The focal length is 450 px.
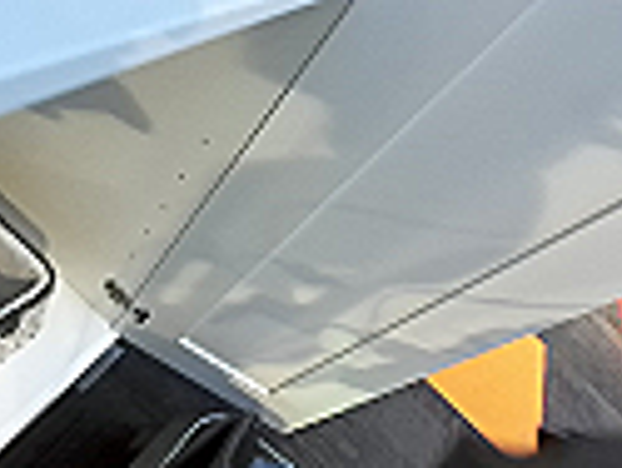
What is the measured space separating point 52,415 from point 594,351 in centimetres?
222.3

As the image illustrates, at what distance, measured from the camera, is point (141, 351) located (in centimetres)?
92.4

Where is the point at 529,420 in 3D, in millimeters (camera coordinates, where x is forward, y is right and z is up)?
(1527, 764, -652)

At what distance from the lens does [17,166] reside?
2.225 ft

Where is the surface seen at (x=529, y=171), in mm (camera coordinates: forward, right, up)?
(391, 192, 54)

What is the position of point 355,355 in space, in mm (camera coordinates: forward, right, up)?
(667, 68, -184)

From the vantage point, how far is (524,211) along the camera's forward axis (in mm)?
417

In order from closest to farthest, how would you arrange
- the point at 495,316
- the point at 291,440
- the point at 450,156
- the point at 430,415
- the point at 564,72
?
1. the point at 564,72
2. the point at 450,156
3. the point at 495,316
4. the point at 291,440
5. the point at 430,415

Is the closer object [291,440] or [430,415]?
[291,440]

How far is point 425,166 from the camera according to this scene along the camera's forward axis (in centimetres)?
42.4

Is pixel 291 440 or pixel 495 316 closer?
pixel 495 316

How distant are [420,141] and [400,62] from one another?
0.074 m

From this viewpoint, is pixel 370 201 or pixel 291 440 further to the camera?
pixel 291 440

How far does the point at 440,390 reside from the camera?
1369mm

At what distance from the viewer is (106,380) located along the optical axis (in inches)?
33.76

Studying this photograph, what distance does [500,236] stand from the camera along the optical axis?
17.52 inches

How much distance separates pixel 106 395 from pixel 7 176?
433 millimetres

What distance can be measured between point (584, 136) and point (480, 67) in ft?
0.333

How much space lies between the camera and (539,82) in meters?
0.343

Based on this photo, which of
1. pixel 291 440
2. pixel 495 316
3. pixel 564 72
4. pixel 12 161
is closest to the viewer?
pixel 564 72

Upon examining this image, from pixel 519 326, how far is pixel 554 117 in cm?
26.0

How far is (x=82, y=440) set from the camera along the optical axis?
782 mm

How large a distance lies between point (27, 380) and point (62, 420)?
9.4 cm
